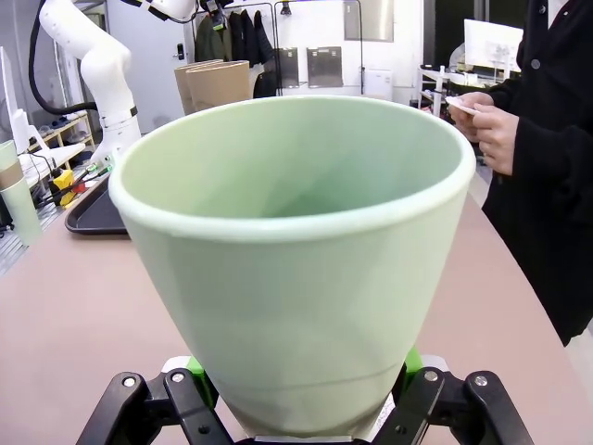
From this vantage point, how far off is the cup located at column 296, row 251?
about 4.9cm
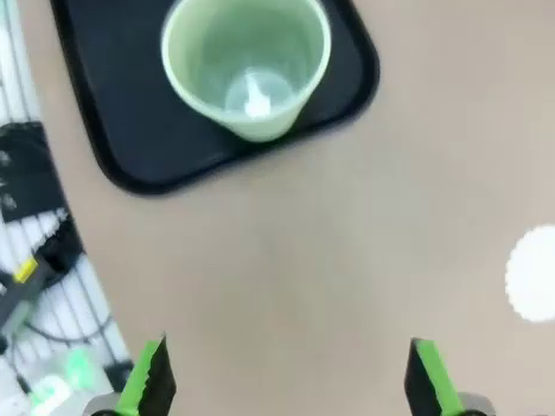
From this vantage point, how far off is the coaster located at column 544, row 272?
about 37.2cm
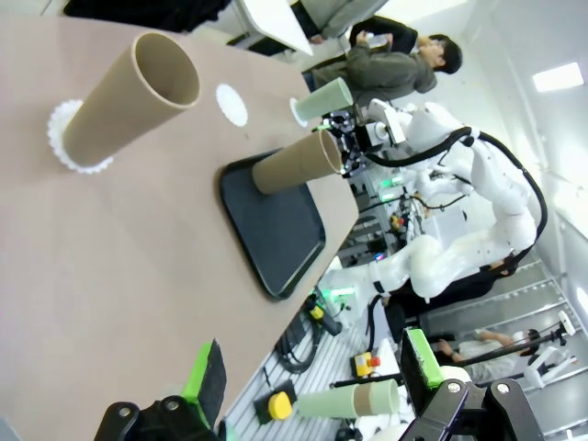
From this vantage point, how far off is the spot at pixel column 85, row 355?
about 28.5cm
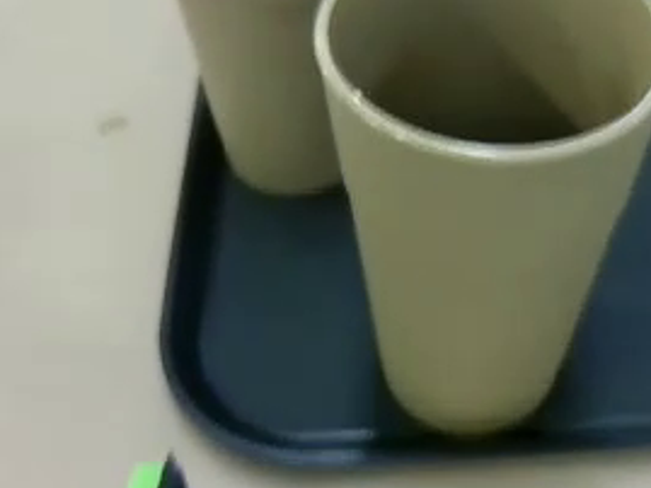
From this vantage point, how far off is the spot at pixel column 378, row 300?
about 27.2cm
